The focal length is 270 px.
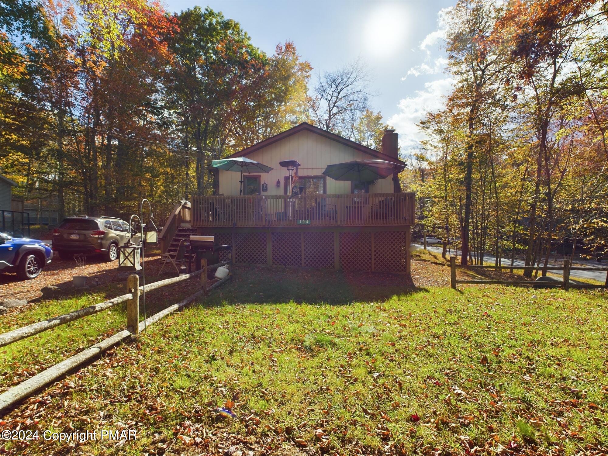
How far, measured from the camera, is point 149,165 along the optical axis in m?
21.3

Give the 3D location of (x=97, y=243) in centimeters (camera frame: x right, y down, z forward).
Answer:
(-806, 60, 1047)

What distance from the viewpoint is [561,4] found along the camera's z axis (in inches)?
359

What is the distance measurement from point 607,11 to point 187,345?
1414 cm

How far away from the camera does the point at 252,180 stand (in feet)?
46.4

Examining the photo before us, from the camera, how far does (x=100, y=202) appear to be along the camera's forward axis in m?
18.5

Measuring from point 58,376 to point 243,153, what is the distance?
1272cm

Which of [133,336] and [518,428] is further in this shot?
[133,336]

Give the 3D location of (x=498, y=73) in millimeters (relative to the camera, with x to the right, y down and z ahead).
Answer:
(10285, -8194, 14211)

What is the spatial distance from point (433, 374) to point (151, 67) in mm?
25303

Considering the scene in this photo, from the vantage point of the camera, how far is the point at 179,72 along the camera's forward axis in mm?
21672

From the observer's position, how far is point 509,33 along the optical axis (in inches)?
508

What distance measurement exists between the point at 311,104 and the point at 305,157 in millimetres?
17977

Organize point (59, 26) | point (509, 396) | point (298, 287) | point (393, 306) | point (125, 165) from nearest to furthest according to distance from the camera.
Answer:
1. point (509, 396)
2. point (393, 306)
3. point (298, 287)
4. point (59, 26)
5. point (125, 165)

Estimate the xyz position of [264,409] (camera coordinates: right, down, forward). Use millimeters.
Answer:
(-426, 1984, 2930)

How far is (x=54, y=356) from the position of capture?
3928mm

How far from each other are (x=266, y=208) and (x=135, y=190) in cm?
1417

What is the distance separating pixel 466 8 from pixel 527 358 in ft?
68.5

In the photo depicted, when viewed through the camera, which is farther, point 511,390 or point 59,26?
point 59,26

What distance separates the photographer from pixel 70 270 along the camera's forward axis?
9.48m

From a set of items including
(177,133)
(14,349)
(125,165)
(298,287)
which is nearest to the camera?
(14,349)

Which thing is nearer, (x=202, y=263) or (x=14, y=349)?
(x=14, y=349)

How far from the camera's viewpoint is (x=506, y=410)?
2984mm
